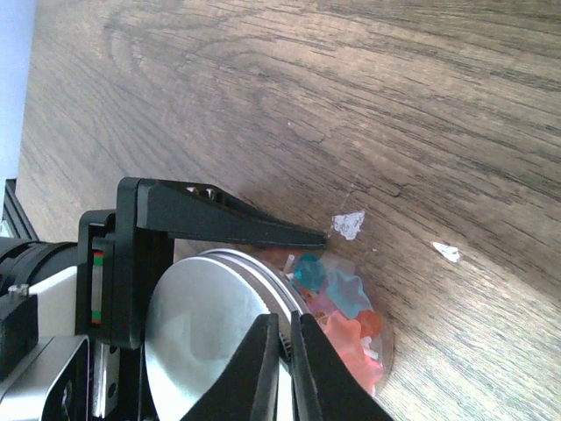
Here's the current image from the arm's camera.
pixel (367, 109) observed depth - 14.6 centimeters
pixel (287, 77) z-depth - 17.3 centimeters
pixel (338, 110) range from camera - 15.5 centimeters
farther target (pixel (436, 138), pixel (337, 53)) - pixel (337, 53)
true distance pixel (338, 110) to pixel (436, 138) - 4.6 centimeters
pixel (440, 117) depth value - 12.8 centimeters
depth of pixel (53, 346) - 11.0 centimeters
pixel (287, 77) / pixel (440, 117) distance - 7.9 centimeters
